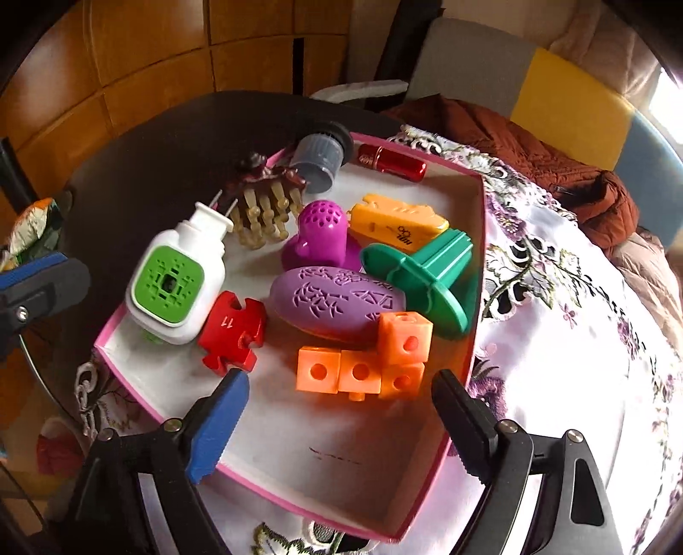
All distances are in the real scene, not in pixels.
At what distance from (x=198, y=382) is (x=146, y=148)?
1.486 ft

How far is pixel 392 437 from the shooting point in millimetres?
119

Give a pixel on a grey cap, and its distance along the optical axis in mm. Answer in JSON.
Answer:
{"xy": [318, 158], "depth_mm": 185}

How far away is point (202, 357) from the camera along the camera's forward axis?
0.135 meters

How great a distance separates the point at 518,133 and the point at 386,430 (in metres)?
0.774

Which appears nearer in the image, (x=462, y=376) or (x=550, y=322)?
(x=462, y=376)

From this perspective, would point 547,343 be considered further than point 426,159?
No

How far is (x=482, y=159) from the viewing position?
0.904ft

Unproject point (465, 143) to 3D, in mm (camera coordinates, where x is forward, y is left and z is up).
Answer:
(441, -269, 332)

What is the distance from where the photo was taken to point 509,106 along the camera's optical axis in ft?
1.680

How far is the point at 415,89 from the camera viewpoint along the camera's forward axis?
2.200 ft

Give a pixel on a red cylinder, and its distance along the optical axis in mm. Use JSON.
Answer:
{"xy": [393, 165], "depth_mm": 231}

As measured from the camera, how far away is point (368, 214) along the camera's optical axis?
0.566 feet

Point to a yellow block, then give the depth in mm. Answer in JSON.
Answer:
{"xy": [397, 222], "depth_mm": 169}

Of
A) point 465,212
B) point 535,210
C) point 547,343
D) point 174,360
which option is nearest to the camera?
point 174,360

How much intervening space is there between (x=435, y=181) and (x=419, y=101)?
0.626m

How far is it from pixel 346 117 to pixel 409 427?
427mm

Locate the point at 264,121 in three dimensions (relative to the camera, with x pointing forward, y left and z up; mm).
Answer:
(339, 121, 285)

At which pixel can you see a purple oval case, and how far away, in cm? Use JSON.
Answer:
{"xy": [333, 299], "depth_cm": 12.8}

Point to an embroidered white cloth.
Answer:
(576, 342)

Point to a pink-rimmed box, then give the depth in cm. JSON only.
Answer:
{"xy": [477, 222], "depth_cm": 18.3}

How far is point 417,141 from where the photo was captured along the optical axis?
27.9 cm

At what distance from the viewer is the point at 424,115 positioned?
55.8 cm
